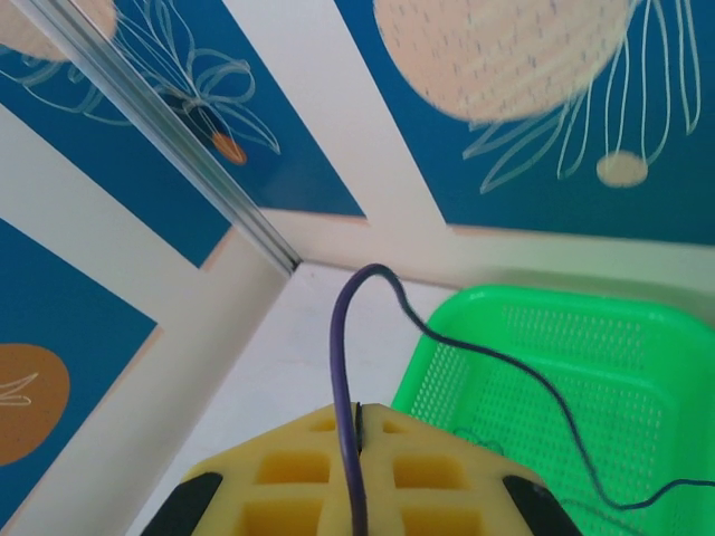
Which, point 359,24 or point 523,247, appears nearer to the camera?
point 359,24

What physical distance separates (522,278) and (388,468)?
19.88 inches

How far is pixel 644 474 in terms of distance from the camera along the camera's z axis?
1.273 ft

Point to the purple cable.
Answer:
(337, 334)

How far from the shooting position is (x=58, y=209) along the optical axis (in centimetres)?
56.9

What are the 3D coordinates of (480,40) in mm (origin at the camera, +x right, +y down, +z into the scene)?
(90, -163, 312)

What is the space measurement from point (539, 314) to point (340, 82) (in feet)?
0.999

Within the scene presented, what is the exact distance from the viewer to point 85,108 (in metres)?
0.576

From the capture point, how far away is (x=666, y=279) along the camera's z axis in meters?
0.413

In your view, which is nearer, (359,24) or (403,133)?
(359,24)

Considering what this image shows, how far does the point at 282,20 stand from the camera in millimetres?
386

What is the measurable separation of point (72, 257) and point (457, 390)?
1.737 feet

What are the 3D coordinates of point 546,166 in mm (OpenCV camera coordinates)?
(164, -87, 375)

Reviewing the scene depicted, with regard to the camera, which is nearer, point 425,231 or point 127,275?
point 425,231

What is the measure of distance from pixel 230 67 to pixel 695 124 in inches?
16.80

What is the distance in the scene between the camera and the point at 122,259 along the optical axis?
0.638m

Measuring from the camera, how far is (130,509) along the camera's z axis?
2.281ft

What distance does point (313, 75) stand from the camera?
1.391 ft
